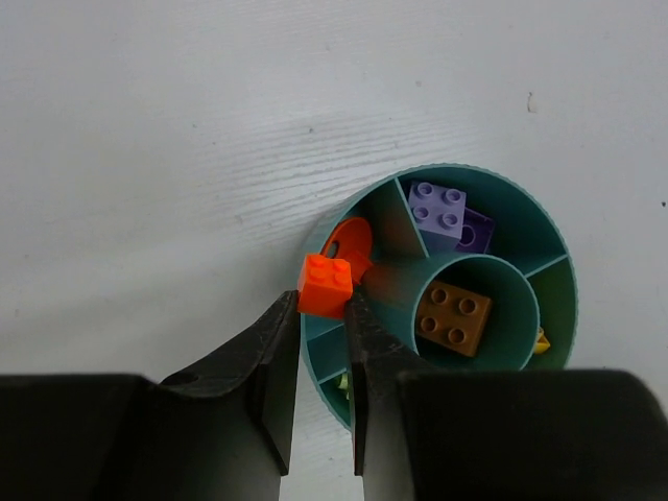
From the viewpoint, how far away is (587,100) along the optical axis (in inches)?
12.61

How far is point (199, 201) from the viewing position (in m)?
0.26

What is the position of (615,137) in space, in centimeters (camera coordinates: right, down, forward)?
(22.5, -9.6, 32.7)

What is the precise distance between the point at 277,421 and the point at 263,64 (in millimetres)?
246

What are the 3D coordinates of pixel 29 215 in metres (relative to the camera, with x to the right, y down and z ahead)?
(-0.185, -0.025, 0.243)

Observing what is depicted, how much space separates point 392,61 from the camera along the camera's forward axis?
28.6 cm

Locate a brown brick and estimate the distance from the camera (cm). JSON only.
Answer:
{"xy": [453, 316], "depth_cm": 21.0}

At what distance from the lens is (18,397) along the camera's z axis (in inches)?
1.30

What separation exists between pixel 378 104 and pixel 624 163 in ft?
0.70

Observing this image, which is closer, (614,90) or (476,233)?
(476,233)

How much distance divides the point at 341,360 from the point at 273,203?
12.2 centimetres

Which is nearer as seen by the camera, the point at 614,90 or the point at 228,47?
the point at 228,47

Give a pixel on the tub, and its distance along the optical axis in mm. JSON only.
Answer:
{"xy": [491, 174], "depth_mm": 201}

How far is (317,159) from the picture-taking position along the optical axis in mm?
278

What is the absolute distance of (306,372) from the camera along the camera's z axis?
28.3cm

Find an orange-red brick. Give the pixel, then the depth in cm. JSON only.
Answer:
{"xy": [325, 284], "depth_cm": 13.8}

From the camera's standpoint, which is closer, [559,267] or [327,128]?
[559,267]

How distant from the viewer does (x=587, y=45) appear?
12.53 inches

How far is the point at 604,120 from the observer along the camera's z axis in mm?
324

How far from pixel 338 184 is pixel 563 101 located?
0.631 feet
